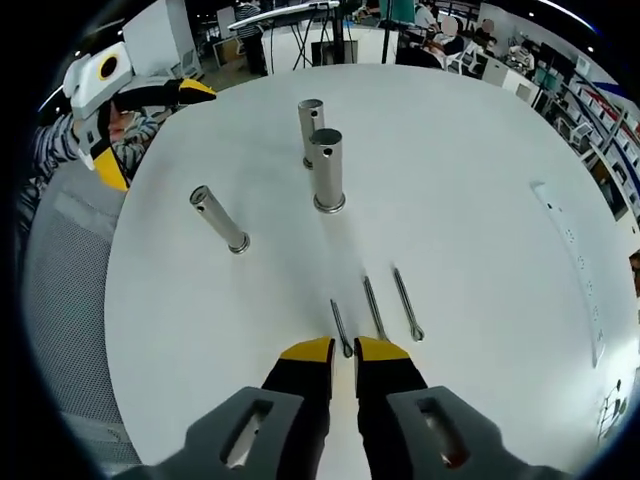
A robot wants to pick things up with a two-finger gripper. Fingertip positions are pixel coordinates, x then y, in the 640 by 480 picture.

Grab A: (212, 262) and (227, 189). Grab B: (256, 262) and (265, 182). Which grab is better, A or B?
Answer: A

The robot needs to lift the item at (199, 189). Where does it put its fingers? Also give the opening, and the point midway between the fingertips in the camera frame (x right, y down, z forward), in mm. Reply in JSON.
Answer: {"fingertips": [[201, 240], [239, 203]], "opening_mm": 36, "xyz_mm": [-75, -15, 126]}

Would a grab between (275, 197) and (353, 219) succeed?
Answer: No

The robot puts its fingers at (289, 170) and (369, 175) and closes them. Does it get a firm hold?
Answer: Yes

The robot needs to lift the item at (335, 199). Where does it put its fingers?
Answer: [[311, 190], [343, 155]]

